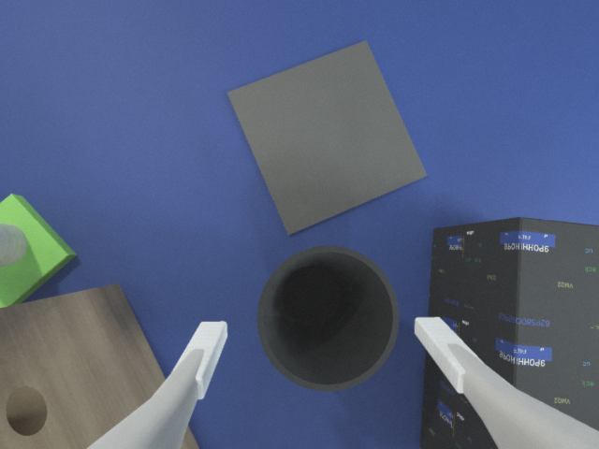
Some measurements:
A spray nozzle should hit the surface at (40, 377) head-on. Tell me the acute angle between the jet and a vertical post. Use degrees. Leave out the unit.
90
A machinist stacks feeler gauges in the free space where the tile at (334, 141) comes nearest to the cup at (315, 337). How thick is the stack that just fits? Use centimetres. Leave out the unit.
2.0
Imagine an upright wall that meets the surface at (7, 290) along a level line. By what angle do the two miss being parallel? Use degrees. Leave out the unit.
90
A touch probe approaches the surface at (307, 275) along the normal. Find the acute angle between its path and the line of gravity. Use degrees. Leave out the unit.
0
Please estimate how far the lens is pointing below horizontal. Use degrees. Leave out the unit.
84
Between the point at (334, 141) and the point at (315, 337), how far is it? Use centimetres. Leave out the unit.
13.2
